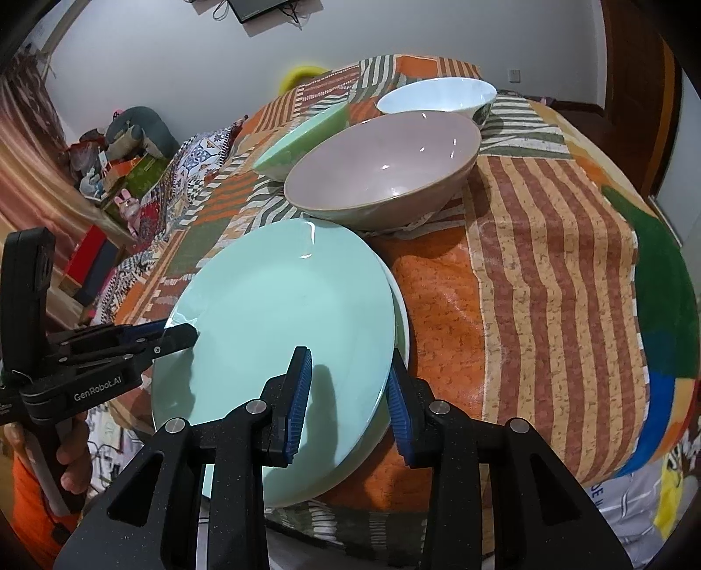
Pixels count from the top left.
Assess if the spot at pixel x=442, y=330 is at a larger distance from the camera than the spot at pixel x=447, y=214.
Answer:
no
Which is closer to the camera if you compare the spot at pixel x=338, y=110 and the spot at pixel x=284, y=132?
Answer:
The spot at pixel x=338, y=110 is in front.
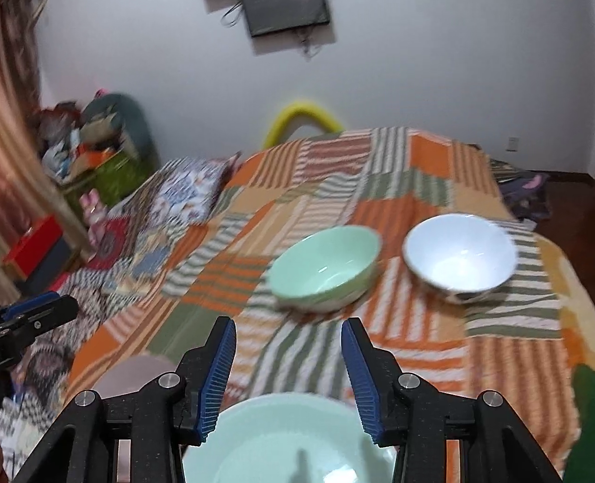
Assess if the spot at pixel x=424, y=315 is at a larger distance from the camera than the spot at pixel x=184, y=298.
Answer:
no
Which is closer to the camera if you compare the spot at pixel x=395, y=221 and the spot at pixel x=98, y=234?
Answer:
The spot at pixel x=395, y=221 is in front.
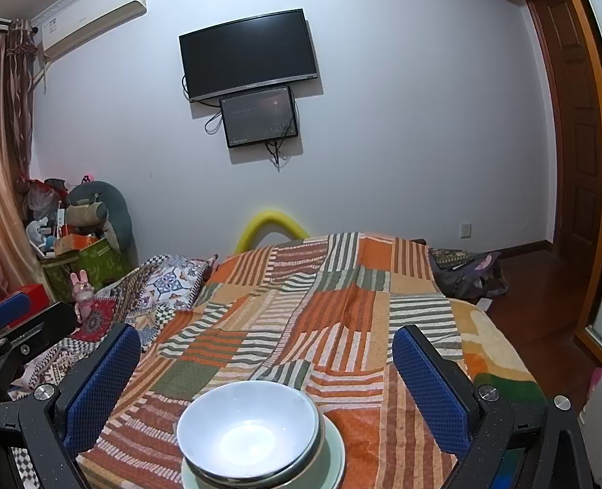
Assess if the spot at pixel x=205, y=79 is at a larger distance from the camera than the spot at pixel x=342, y=380.
Answer:
yes
Which is closer to the camera if you compare the spot at pixel x=416, y=449 and the spot at pixel x=470, y=322?
Answer:
The spot at pixel x=416, y=449 is in front.
